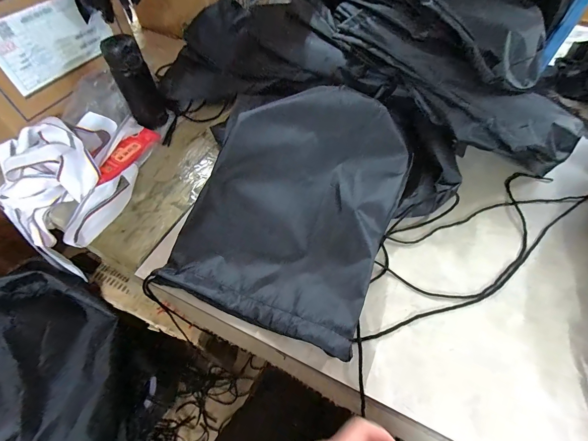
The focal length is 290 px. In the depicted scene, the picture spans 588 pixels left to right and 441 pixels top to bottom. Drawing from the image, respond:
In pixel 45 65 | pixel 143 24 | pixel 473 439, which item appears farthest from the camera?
pixel 143 24

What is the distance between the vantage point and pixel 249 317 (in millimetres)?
368

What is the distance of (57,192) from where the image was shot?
49.4 centimetres

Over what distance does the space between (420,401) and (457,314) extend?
0.117 metres

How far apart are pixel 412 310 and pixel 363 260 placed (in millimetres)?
89

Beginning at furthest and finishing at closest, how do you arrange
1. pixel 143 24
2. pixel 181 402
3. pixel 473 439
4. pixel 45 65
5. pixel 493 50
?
pixel 181 402 → pixel 143 24 → pixel 45 65 → pixel 493 50 → pixel 473 439

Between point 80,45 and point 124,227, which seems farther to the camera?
point 80,45

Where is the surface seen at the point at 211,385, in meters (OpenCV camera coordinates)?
(-0.262, 0.522, 0.931)

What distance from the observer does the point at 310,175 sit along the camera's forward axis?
0.451 m

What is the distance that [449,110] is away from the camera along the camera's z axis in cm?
45.9

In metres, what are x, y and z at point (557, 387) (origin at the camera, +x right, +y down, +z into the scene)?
(0.295, 0.186, 0.329)

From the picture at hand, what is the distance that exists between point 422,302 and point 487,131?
0.904 feet

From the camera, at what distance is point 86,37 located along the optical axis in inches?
20.84

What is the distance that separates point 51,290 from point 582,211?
1014 mm

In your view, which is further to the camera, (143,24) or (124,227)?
(143,24)

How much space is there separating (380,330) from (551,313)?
8.76 inches

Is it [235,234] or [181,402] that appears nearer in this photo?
[235,234]

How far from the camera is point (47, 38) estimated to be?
48.2 centimetres

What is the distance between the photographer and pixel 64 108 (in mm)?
534

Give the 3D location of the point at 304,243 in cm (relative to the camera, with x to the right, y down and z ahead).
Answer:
(1.5, 3.2, 42.0)

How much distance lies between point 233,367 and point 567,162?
1003 mm

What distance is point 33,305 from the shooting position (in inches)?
24.35

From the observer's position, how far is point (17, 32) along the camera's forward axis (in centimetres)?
44.4
